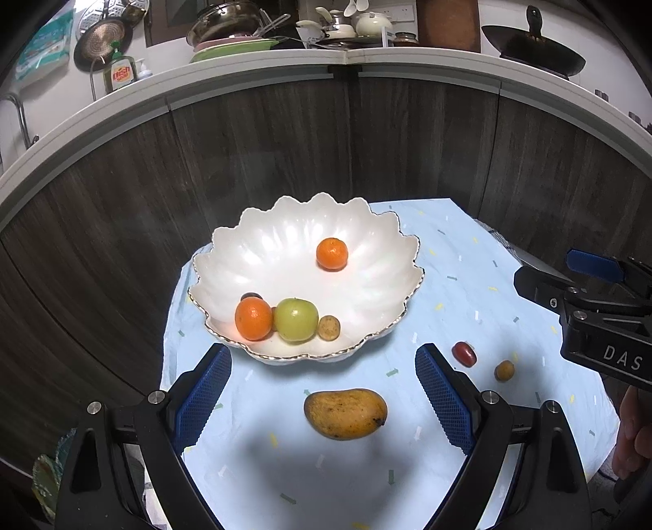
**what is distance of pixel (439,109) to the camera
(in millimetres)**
394 millimetres

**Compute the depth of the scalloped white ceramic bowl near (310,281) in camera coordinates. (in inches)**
13.5 inches

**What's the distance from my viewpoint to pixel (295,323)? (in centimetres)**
25.0 centimetres

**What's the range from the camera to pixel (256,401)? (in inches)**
9.1 inches

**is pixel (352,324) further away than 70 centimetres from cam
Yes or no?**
No

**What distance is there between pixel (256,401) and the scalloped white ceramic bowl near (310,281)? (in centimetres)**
17.4 centimetres

